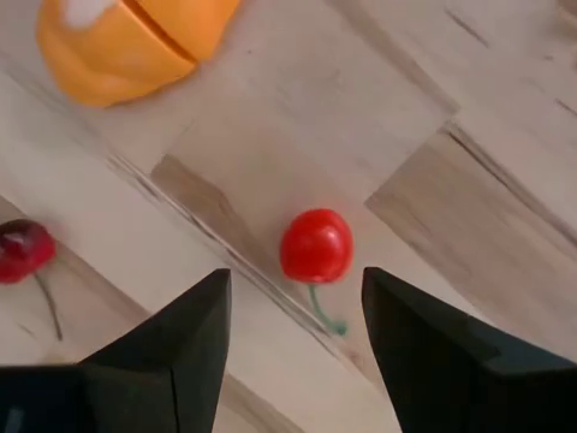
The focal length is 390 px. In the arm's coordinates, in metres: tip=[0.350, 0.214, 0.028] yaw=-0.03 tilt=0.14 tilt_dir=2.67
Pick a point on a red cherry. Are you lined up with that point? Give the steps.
Red cherry: at (316, 245)
Where the gripper would land: (304, 263)
Gap right in the picture: about 0.003 m
Gap up in the picture: about 0.005 m
Picture right, in the arm's axes = (cos(yaw), sin(yaw)) = (cos(-0.03), sin(-0.03)) = (1.000, -0.030)
Picture up, in the arm's axes = (-sin(yaw), cos(yaw)) = (0.030, 1.000)
Move = gap right * picture right + gap up * picture up = 0.003 * (1.000, -0.030) + 0.005 * (0.030, 1.000) = (0.003, 0.005) m
New position = tip + move = (0.350, 0.214) + (0.003, 0.005) = (0.353, 0.219) m
Length of the move = sqrt(0.003^2 + 0.005^2) = 0.006 m
Lined up (within 0.02 m)? 0.006 < 0.02, so yes
